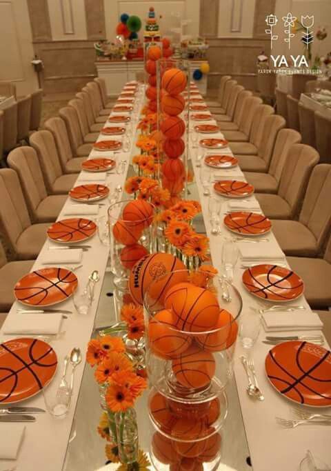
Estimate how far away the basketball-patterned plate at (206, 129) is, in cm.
390.0
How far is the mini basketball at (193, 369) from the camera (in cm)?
93.0
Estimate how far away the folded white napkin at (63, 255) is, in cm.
182.1
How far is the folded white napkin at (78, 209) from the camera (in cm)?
228.3
